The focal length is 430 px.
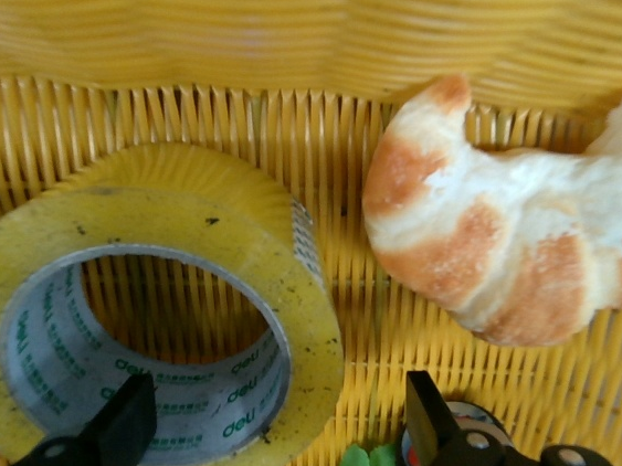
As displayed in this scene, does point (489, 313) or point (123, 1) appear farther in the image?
point (489, 313)

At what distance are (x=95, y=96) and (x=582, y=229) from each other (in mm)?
151

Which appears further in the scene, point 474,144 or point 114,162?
point 474,144

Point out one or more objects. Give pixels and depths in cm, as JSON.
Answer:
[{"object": "tape", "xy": [230, 254], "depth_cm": 10.7}, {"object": "croissant", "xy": [506, 232], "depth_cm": 11.8}]

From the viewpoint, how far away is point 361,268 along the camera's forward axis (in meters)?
0.170

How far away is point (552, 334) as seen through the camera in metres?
0.125

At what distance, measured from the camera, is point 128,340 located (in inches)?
6.88

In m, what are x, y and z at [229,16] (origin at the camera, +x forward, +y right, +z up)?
(0.090, -0.018, 0.047)

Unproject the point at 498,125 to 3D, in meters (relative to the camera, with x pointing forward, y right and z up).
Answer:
(0.146, 0.065, 0.037)

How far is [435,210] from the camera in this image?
117 mm

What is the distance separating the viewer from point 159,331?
0.576 feet

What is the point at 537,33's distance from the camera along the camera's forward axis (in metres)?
0.097

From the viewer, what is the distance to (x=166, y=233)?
4.10 inches

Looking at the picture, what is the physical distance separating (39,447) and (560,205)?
0.149m

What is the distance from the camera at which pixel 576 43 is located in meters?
0.100

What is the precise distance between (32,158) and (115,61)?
2.10 inches

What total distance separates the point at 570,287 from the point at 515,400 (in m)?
0.106
